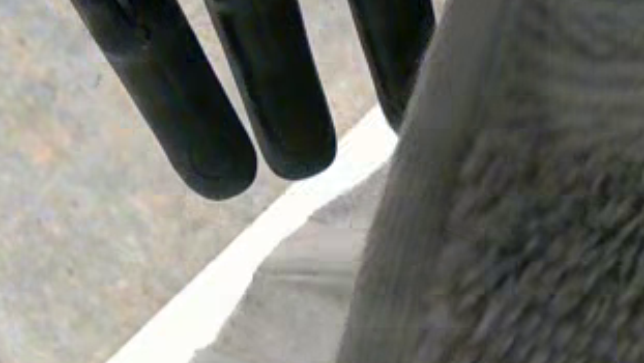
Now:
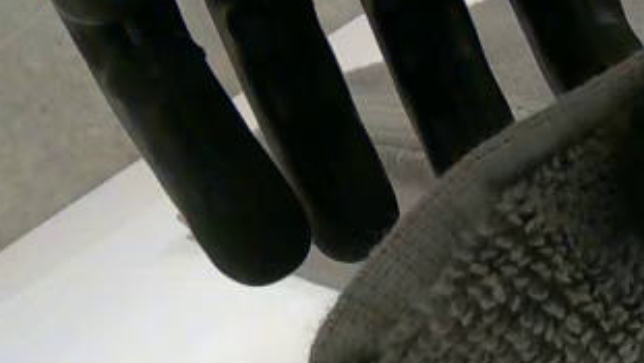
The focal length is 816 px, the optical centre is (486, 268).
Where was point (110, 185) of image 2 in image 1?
[144, 332]
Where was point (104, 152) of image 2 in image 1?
[134, 301]
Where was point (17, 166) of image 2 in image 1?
[53, 331]
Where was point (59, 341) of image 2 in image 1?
out of view
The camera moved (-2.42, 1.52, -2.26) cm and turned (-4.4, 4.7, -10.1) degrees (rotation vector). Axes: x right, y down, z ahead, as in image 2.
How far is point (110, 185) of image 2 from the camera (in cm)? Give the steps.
Same point in image 1: (144, 332)
Lens distortion: small
Corrected for the turn = (144, 332) rotated by (4.4, -4.7, 10.1) degrees = (62, 201)
Parallax in x = 62 - 110 = -48 px
Pixels from centre = 62 - 486 = -424 px
Depth = (focal length * move right - pixels from centre * move ahead) / parallax = (816 * (-2.42) - (-424) * (-2.26)) / (-48) = (-1974.72 - 958.24) / (-48) = -2932.96 / (-48) = 61.1 cm
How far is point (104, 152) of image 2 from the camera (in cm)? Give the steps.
Same point in image 1: (134, 301)
Lens distortion: small
Corrected for the turn = (134, 301) rotated by (4.4, -4.7, 10.1) degrees = (56, 168)
Parallax in x = 56 - 104 = -48 px
Pixels from centre = 56 - 486 = -430 px
Depth = (focal length * move right - pixels from centre * move ahead) / parallax = (816 * (-2.42) - (-430) * (-2.26)) / (-48) = (-1974.72 - 971.8) / (-48) = -2946.52 / (-48) = 61.4 cm
